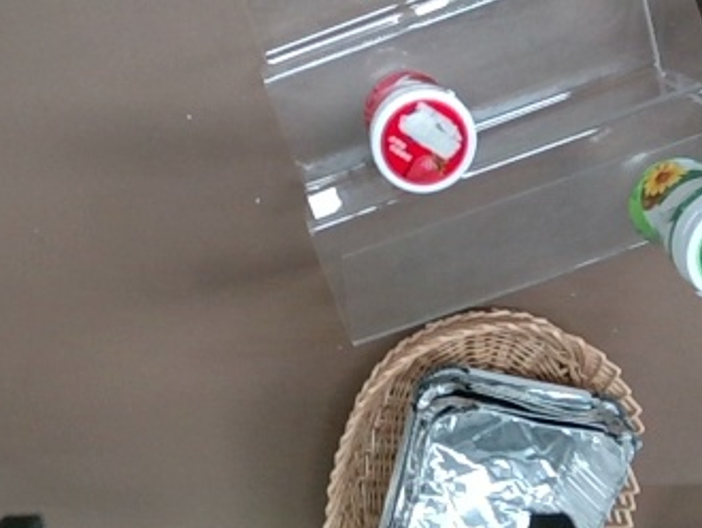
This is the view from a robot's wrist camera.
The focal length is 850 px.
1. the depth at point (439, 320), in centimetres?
Around 57.0 centimetres.
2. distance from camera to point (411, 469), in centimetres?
Roughly 57.4 centimetres.
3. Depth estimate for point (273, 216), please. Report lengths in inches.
23.5 inches, roughly.
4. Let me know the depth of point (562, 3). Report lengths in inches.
Roughly 21.8 inches.
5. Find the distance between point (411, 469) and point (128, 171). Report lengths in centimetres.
About 28.0 centimetres, straight-line.
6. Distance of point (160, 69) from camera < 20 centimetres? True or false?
false
